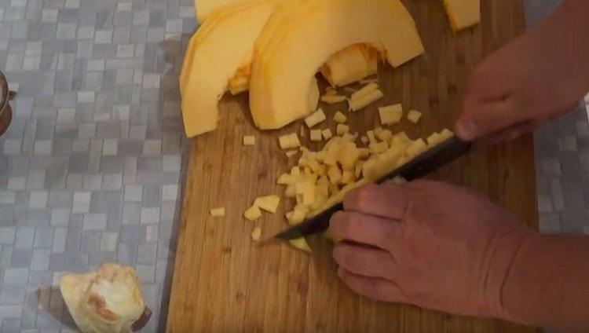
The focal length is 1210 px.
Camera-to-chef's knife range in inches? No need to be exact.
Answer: 44 inches.
